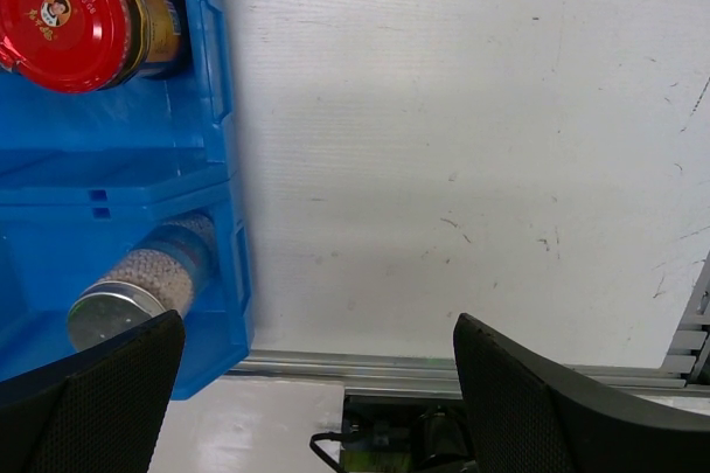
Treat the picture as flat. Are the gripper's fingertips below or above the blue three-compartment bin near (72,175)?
Below.
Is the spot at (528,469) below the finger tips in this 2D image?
Yes.
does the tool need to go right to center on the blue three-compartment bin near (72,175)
No.
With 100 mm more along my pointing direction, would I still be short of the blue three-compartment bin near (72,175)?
Yes.
